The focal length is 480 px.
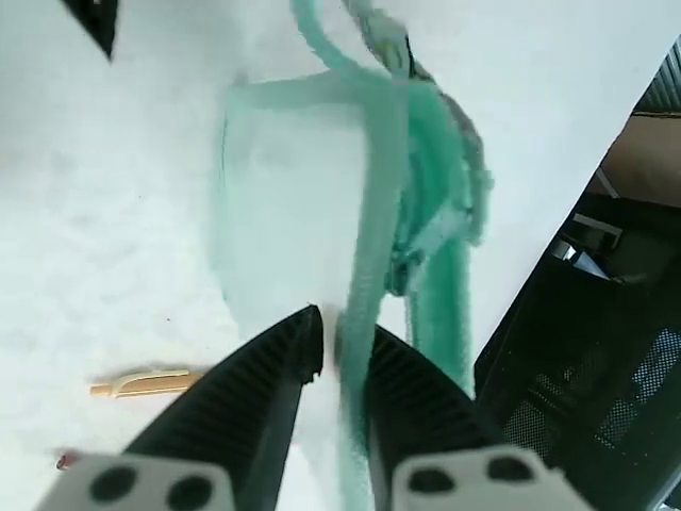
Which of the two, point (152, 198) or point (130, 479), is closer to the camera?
point (130, 479)

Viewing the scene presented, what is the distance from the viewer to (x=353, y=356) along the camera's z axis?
0.120m

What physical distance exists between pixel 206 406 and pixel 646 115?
4.139 ft

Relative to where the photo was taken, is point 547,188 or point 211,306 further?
point 547,188

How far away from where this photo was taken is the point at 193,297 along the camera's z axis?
305 mm

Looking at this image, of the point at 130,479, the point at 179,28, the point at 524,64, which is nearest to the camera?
the point at 130,479

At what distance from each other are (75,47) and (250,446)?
21.3 cm

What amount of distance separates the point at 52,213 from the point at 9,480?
17.0cm

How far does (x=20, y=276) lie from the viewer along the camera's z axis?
246 mm

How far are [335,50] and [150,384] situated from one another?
0.236 m

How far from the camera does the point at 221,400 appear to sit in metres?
0.096

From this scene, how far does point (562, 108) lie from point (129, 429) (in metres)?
0.431

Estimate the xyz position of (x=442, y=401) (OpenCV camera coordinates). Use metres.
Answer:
(0.019, 0.030, 0.098)

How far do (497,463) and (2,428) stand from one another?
30.1cm

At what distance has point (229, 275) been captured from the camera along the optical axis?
301 millimetres

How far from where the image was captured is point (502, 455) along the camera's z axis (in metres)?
0.079

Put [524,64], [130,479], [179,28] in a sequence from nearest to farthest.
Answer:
[130,479]
[179,28]
[524,64]

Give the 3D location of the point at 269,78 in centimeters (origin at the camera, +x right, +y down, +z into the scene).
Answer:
(-4.6, -10.0, 27.2)

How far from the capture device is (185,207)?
10.96 inches

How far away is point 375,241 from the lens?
0.405 ft

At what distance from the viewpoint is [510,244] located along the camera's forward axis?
47.1cm

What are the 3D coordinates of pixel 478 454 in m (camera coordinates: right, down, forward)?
(0.021, 0.033, 0.080)

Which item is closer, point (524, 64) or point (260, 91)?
point (260, 91)
